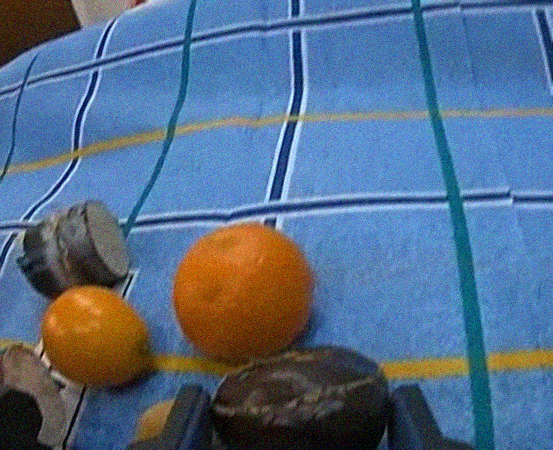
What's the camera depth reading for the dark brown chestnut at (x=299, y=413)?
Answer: ~102 millimeters
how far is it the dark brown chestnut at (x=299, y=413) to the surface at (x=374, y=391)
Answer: ~18 millimeters
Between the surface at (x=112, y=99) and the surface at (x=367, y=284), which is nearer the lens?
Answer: the surface at (x=367, y=284)
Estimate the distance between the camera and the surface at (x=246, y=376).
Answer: ~113 millimeters
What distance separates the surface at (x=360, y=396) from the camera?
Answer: ~104 millimeters
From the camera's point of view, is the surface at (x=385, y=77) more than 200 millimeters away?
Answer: yes
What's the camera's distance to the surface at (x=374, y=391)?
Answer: ~106 millimeters
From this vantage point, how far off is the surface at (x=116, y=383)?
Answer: ~165 millimeters
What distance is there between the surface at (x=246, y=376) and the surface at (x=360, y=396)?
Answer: ~27 millimeters
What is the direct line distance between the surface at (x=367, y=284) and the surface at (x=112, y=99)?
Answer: ~247 millimeters
